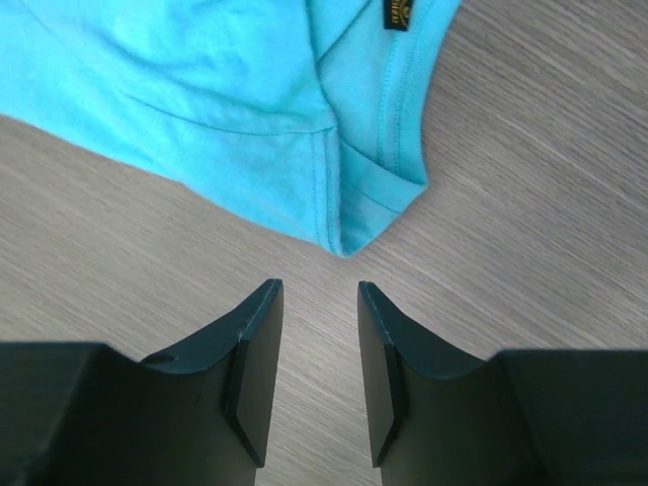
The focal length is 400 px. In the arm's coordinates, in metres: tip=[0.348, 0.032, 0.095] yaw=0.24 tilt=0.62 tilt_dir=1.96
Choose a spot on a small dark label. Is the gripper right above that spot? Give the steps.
Small dark label: at (401, 24)
Spot straight below the gripper: (333, 246)
Error right in the image ≈ 0.030 m
Error up in the image ≈ 0.107 m
Image right, in the arm's axes = (cos(yaw), sin(yaw)) = (cos(0.24), sin(0.24)) = (0.971, 0.238)
Image up, in the arm's axes = (-sin(yaw), cos(yaw)) = (-0.238, 0.971)
Move = error right × image right + error up × image up = 0.030 × (0.971, 0.238) + 0.107 × (-0.238, 0.971) = (0.004, 0.111) m
New position = tip + move = (0.348, 0.032) + (0.004, 0.111) = (0.352, 0.143) m
Length of the move = √(0.004² + 0.111²) = 0.111 m
Lined up (within 0.02 m)? 0.111 ≥ 0.02, so no
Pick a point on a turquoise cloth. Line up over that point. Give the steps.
Turquoise cloth: at (279, 106)
Spot straight below the gripper: (333, 246)
Error right in the image ≈ -0.027 m
Error up in the image ≈ 0.070 m
Image right, in the arm's axes = (cos(yaw), sin(yaw)) = (cos(0.24), sin(0.24)) = (0.971, 0.238)
Image up, in the arm's axes = (-sin(yaw), cos(yaw)) = (-0.238, 0.971)
Move = error right × image right + error up × image up = -0.027 × (0.971, 0.238) + 0.070 × (-0.238, 0.971) = (-0.043, 0.062) m
New position = tip + move = (0.348, 0.032) + (-0.043, 0.062) = (0.305, 0.094) m
Length of the move = √((-0.043)² + 0.062²) = 0.075 m
Lined up already (within 0.02 m)? 0.075 ≥ 0.02, so no
